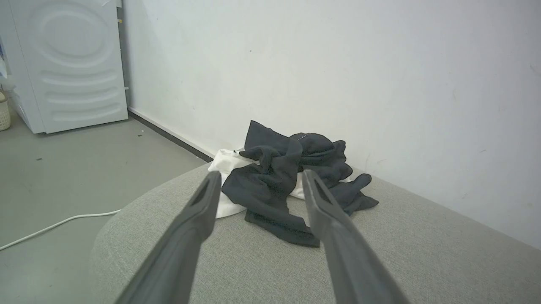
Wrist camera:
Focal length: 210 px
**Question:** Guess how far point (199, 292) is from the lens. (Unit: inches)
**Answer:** 8.8 inches.

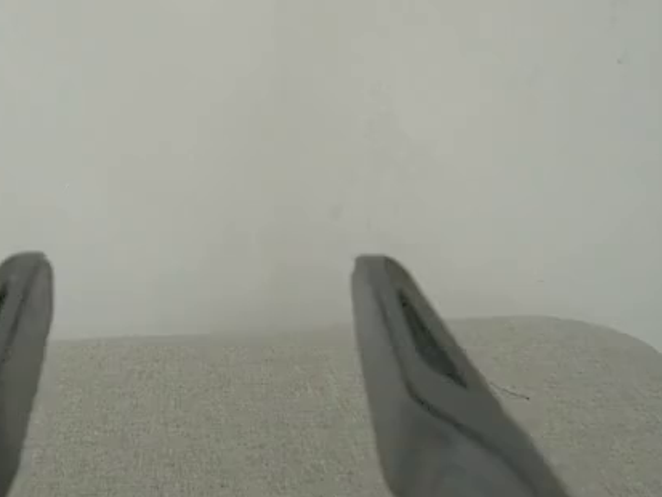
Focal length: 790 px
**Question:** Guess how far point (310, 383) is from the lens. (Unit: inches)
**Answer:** 17.3 inches.

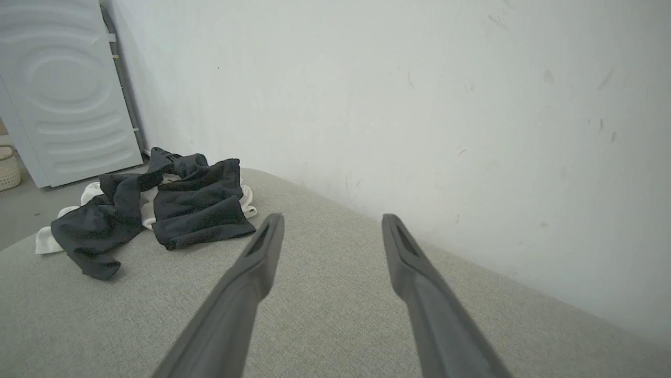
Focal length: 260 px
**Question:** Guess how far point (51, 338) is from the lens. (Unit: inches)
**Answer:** 9.4 inches.

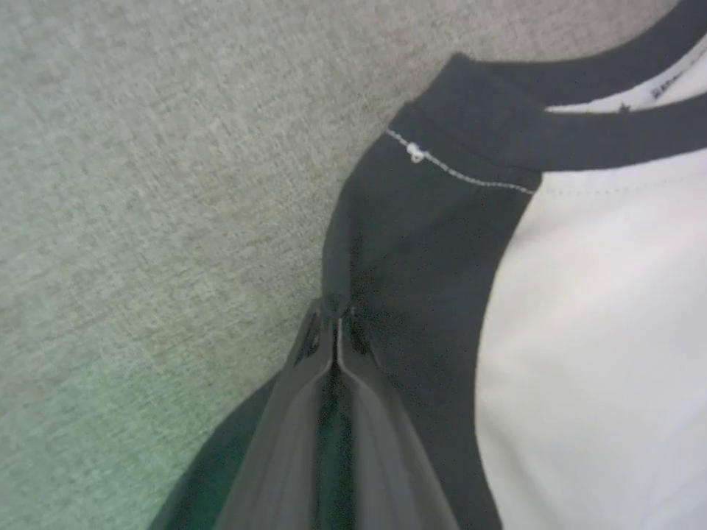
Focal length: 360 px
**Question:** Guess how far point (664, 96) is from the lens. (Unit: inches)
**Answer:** 4.0 inches.

